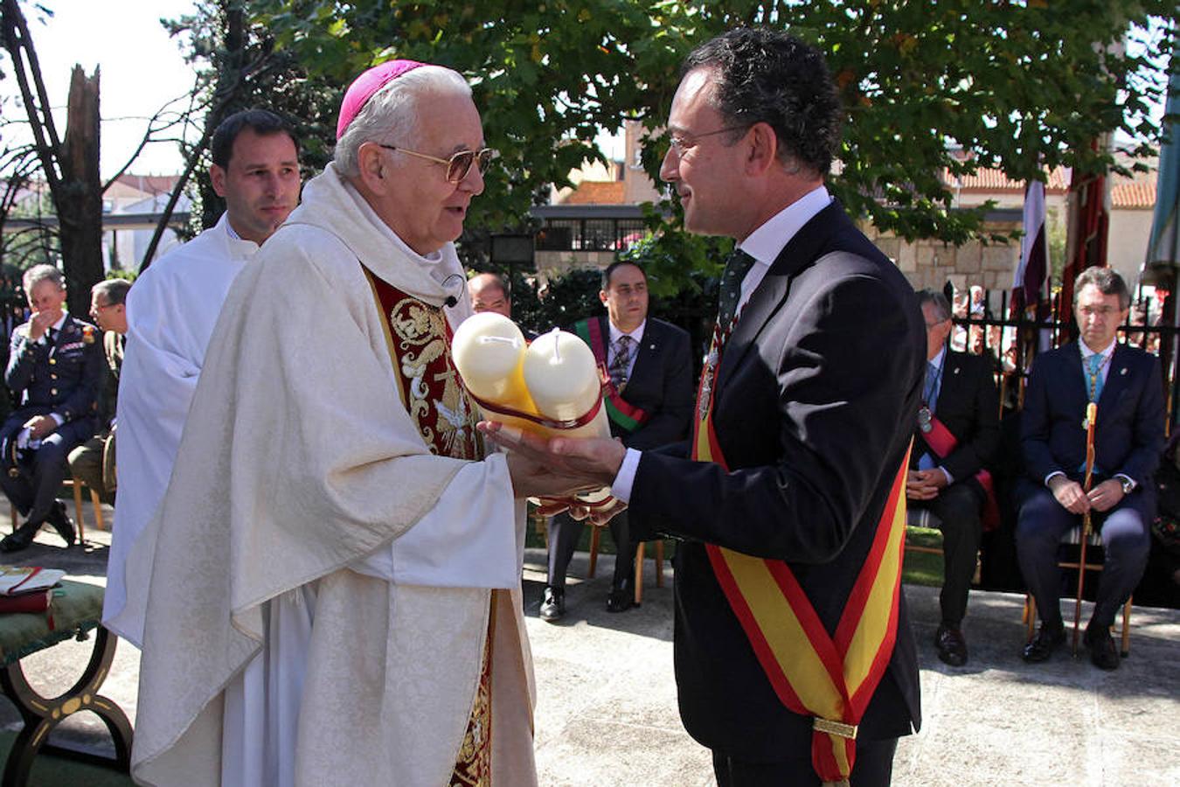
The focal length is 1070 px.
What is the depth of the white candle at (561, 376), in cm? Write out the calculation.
Edges: (565, 331), (565, 435)
Real span: about 17.2 cm
Span in the image = 435 - 331 = 104 px
Distance from the camera = focal length * real span / span in the image = 1070 * 17.2 / 104 = 177.0 cm
